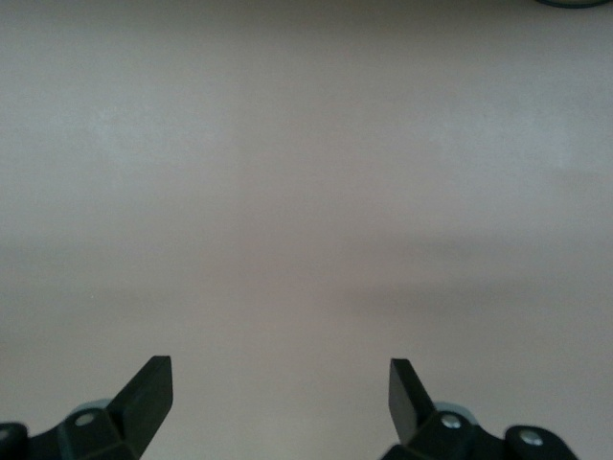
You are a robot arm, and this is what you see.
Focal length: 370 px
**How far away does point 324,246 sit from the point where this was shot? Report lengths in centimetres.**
55.5 cm

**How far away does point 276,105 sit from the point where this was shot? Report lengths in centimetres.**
52.1 cm

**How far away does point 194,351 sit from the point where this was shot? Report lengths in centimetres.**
57.5 cm

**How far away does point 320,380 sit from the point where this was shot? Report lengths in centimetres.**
59.0 cm

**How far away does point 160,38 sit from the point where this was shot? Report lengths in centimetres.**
50.2 cm

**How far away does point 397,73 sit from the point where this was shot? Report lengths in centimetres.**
51.9 cm

